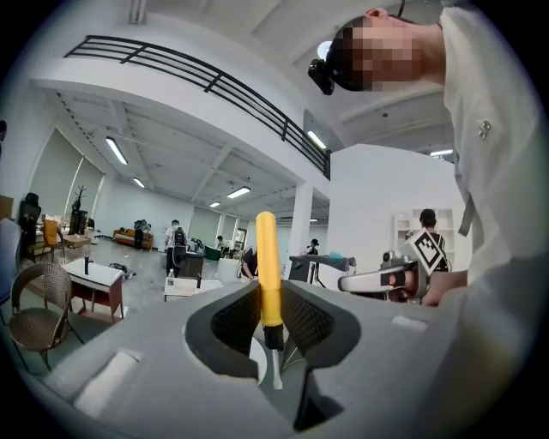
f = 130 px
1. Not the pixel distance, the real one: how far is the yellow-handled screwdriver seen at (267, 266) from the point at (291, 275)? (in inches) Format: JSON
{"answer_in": 65.1}
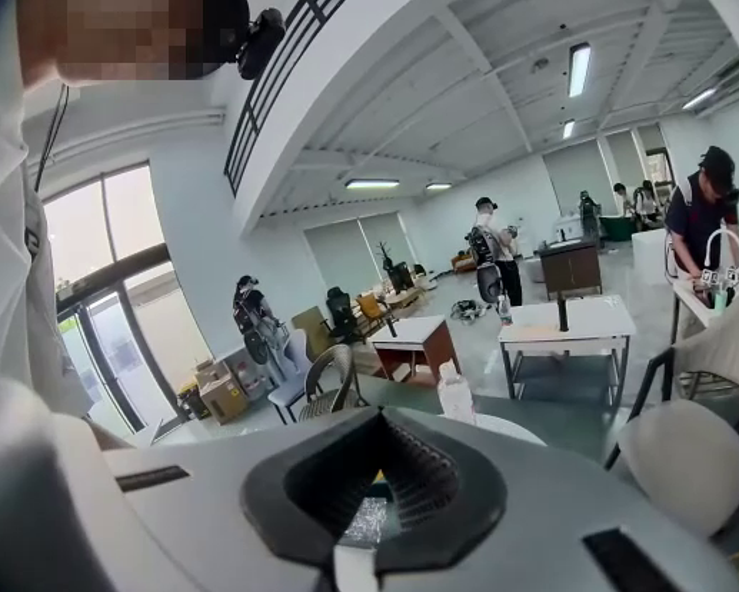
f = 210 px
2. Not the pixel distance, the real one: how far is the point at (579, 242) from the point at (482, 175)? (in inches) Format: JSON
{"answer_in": 141.3}
